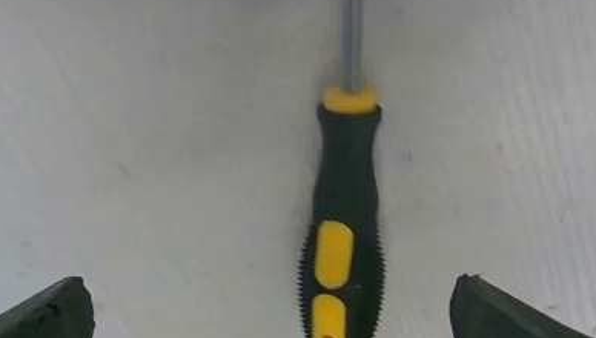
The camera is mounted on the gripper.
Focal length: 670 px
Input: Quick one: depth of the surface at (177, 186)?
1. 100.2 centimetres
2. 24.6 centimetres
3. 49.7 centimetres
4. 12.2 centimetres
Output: 2. 24.6 centimetres
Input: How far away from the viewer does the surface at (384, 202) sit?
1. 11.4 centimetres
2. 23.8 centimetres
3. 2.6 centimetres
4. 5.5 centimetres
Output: 2. 23.8 centimetres
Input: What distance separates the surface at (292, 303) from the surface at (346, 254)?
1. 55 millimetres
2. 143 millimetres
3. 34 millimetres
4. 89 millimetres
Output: 1. 55 millimetres
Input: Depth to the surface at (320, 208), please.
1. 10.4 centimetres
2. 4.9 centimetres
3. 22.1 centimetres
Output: 3. 22.1 centimetres
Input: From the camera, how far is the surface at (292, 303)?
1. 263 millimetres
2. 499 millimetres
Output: 1. 263 millimetres
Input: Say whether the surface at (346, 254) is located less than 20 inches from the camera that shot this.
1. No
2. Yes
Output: 2. Yes
